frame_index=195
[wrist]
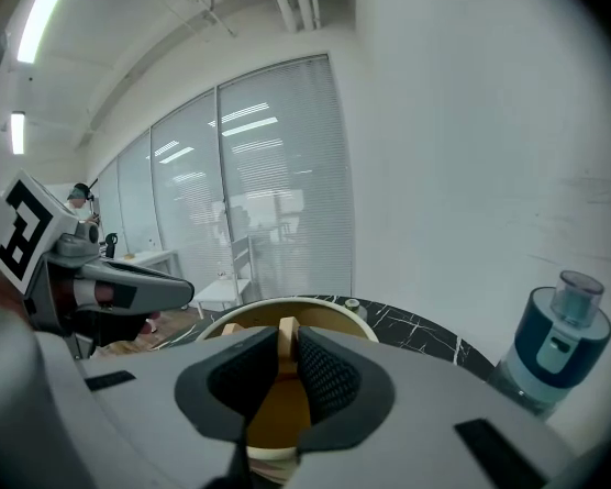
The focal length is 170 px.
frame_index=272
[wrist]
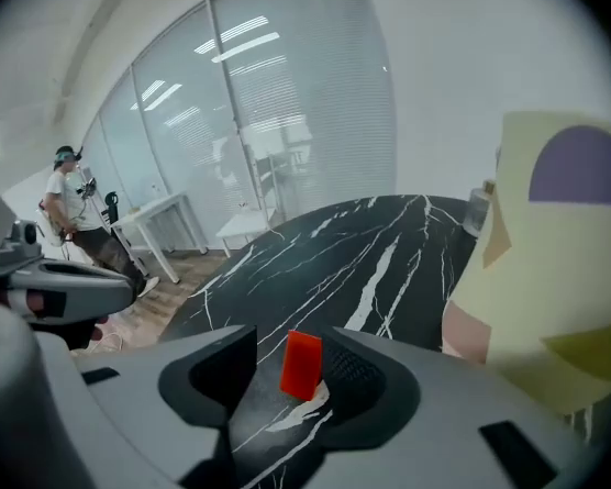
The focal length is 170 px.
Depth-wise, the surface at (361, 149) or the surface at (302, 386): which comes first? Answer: the surface at (302, 386)
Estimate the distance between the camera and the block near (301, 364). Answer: 11 centimetres
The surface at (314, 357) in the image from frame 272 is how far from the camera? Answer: 11 centimetres
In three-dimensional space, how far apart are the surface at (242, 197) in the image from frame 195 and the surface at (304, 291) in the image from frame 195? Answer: 100 centimetres
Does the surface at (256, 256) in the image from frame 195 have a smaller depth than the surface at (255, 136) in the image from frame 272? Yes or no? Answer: no
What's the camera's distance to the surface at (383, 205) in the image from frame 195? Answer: 114 centimetres
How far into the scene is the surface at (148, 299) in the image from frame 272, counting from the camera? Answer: 117 centimetres
